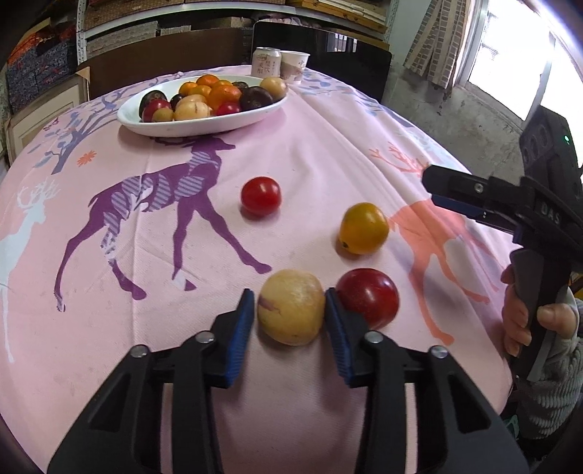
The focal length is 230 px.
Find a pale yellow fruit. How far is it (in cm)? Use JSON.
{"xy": [292, 307], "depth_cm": 9.2}
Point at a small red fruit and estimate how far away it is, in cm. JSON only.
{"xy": [261, 196], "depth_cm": 15.6}
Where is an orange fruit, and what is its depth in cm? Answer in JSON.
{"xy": [363, 228], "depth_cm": 14.1}
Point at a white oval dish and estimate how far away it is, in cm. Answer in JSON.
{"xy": [204, 122], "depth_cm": 19.4}
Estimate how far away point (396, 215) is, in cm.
19.4
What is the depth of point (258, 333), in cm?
11.8
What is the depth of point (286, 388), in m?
0.100
